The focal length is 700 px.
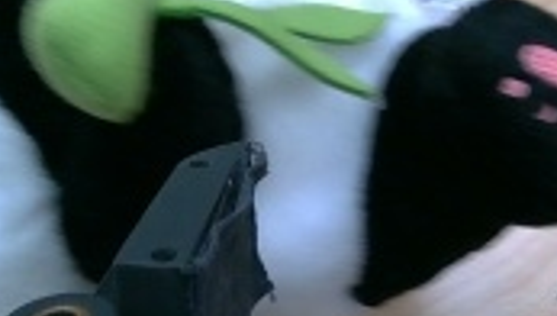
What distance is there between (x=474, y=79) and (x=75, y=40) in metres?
0.070

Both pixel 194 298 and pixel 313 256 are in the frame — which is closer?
pixel 194 298

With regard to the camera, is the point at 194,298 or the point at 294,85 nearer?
the point at 194,298

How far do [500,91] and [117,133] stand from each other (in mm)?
75

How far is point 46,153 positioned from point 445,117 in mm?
82

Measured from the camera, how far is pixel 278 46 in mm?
141

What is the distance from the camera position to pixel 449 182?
143 millimetres

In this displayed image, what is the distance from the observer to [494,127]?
12.8 cm

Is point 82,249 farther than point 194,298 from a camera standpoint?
Yes

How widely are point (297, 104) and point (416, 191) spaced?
3.2 cm

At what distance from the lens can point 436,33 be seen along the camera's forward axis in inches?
5.45

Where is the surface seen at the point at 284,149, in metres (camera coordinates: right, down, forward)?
(0.002, -0.002, 0.152)

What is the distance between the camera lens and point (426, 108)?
13.8 centimetres

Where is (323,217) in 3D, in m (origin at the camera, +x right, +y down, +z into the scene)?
(0.010, 0.013, 0.156)

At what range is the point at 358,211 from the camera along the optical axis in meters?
0.156

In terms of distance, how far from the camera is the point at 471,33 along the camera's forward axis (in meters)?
0.132

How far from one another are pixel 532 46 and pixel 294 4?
5.0cm

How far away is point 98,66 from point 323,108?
52mm

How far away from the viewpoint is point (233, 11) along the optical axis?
13.9 centimetres

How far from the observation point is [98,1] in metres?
0.117

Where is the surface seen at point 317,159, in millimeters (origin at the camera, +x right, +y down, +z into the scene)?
(9, 0, 153)
